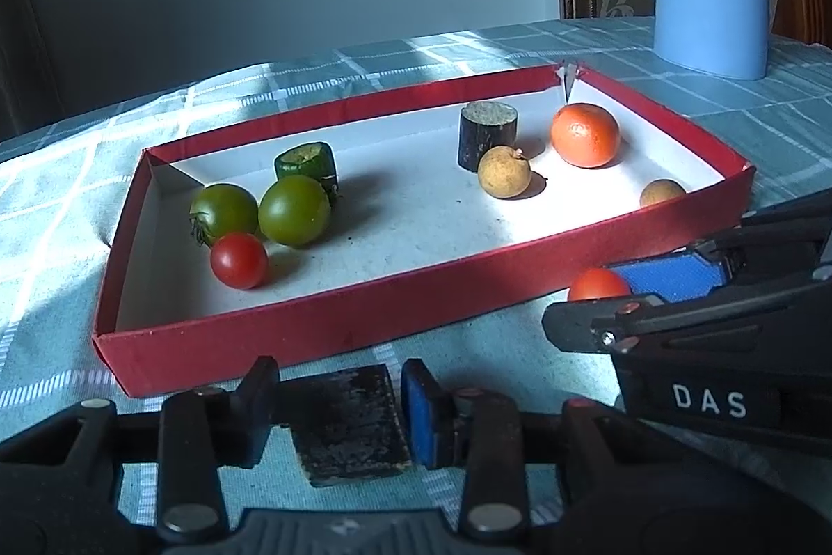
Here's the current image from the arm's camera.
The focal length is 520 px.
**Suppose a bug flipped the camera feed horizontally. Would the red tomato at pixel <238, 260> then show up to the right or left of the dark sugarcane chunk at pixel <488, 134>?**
right

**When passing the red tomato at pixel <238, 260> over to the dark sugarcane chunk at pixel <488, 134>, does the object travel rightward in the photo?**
yes

